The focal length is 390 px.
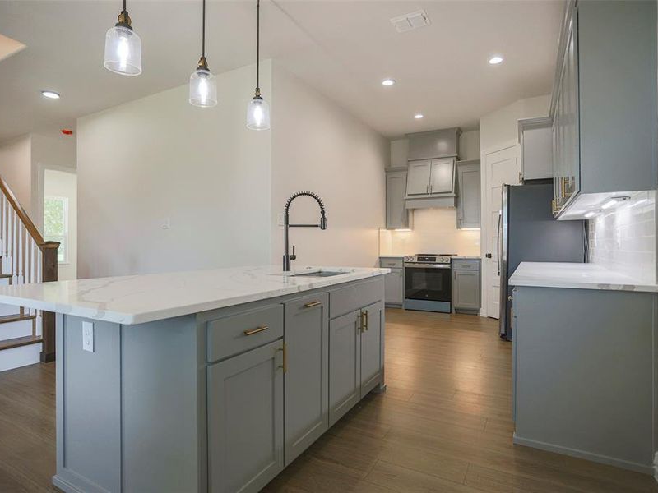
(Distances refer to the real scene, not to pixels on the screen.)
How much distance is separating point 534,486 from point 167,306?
1.73 m

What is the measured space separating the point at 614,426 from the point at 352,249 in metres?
3.68

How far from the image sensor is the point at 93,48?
335cm

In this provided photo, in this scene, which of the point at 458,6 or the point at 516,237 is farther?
the point at 516,237

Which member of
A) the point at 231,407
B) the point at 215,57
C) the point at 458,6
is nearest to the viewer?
the point at 231,407

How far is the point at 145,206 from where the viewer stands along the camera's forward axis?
4.49 meters

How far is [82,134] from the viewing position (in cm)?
516

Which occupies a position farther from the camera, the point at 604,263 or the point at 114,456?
the point at 604,263

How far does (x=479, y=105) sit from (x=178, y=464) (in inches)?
199

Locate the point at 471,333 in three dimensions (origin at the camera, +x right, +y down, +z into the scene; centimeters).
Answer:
(165, 100, 449)

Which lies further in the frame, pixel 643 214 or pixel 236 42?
pixel 236 42

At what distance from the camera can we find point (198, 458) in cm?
125

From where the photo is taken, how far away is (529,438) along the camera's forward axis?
2.03 meters

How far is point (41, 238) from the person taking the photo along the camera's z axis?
12.0ft

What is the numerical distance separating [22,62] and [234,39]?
6.94 feet

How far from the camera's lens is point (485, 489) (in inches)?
66.3

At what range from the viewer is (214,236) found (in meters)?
3.96

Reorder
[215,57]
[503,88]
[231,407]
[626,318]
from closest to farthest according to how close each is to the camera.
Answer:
[231,407] < [626,318] < [215,57] < [503,88]

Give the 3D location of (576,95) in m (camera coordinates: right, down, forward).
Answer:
(1.28, -0.78, 2.01)

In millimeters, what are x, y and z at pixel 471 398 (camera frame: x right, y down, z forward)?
(978, 1041, 2657)

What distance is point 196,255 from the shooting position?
4066 mm

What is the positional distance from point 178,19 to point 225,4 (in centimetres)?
44

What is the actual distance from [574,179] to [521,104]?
3158 mm
